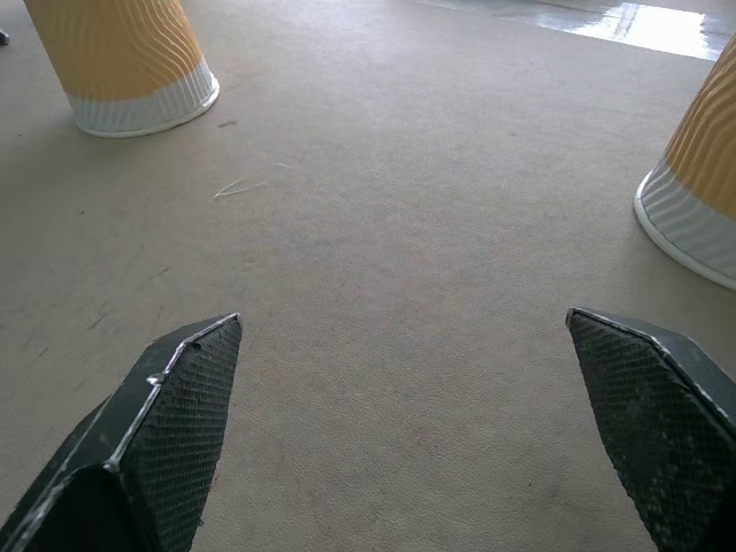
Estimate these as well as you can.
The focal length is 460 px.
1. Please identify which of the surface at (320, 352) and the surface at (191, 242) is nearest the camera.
surface at (320, 352)
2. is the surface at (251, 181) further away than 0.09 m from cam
yep
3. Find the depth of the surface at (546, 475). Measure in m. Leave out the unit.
0.107
